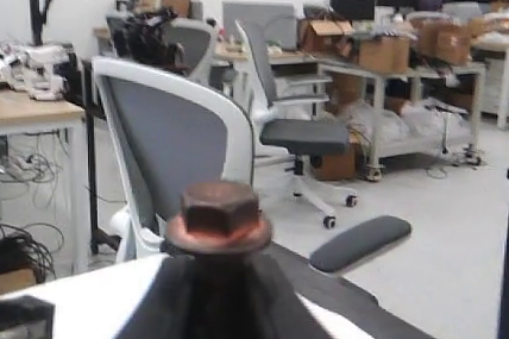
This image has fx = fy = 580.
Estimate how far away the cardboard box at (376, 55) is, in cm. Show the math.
True size ≈ 28.9 cm
Edges: (359, 55), (408, 55)
Size in the image = 408 - 359 = 49 px
Distance = focal length × true size / size in the image = 580 × 28.9 / 49 = 342.1 cm
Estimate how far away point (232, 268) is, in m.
0.10
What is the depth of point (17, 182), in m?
3.53
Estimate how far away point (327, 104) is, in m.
3.91
